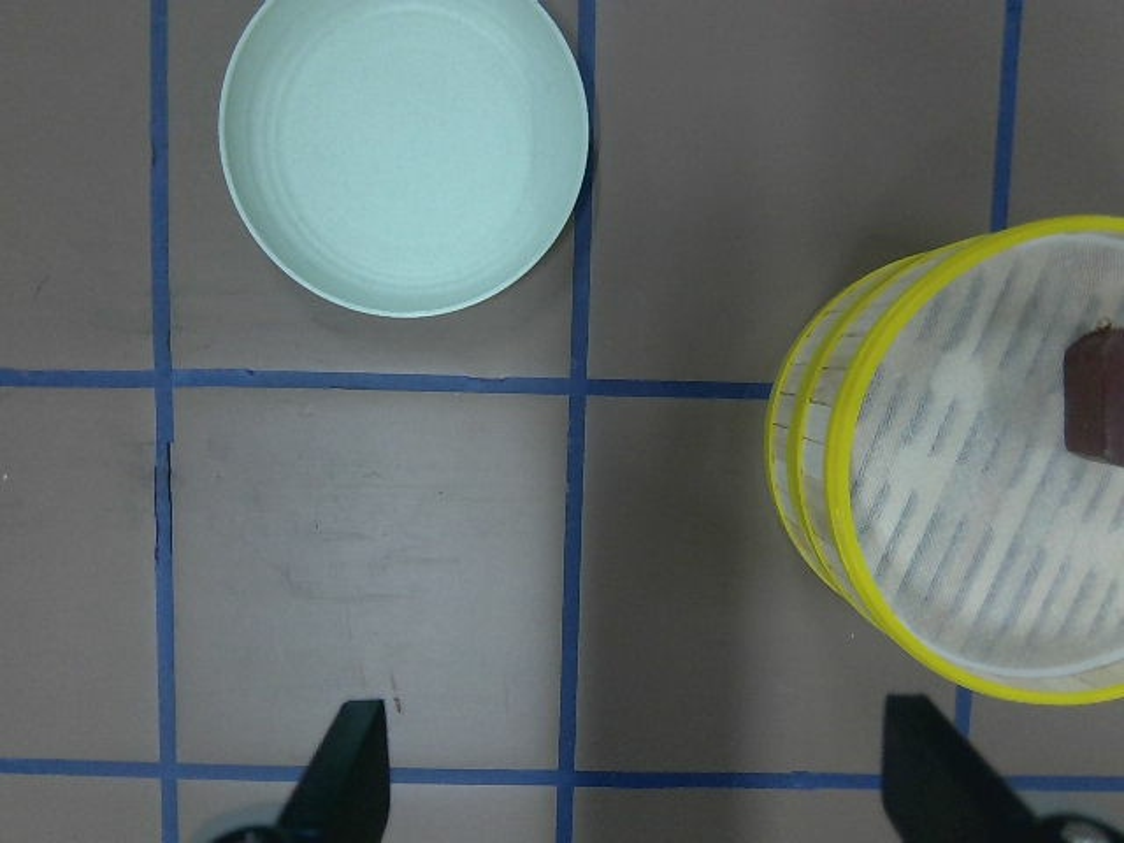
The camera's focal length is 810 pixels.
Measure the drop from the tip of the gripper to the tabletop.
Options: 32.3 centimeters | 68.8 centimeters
32.3 centimeters
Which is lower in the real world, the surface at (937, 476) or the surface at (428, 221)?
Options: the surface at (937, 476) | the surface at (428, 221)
the surface at (428, 221)
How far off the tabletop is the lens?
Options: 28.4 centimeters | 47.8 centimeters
47.8 centimeters
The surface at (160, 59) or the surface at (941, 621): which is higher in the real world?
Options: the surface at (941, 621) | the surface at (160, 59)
the surface at (941, 621)
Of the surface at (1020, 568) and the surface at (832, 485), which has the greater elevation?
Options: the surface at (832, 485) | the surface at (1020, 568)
the surface at (832, 485)
